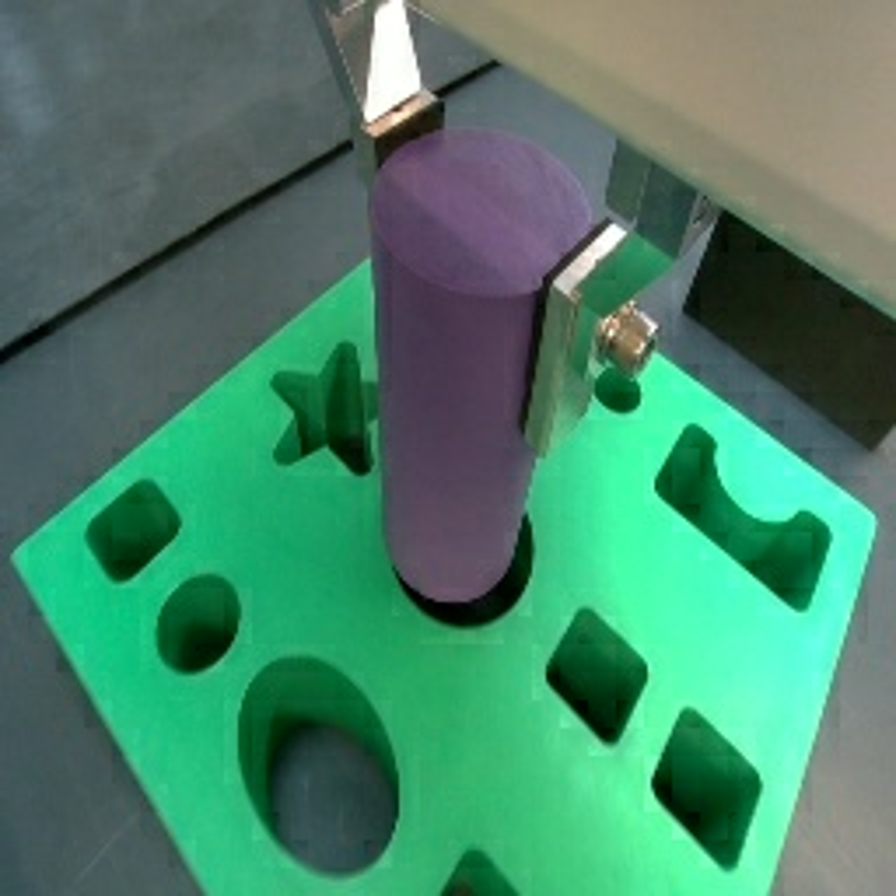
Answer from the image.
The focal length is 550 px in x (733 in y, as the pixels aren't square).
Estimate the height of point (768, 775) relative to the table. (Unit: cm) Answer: 4.8
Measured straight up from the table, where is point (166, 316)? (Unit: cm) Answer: 0.0
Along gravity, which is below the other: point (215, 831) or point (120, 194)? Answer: point (120, 194)
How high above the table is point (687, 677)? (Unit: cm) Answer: 4.8
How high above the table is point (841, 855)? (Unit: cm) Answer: 0.0
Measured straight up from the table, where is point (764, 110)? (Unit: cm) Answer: 19.2
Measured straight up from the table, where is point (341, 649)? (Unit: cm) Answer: 4.8
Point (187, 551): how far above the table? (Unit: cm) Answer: 4.9
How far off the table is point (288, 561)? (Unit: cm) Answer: 4.9
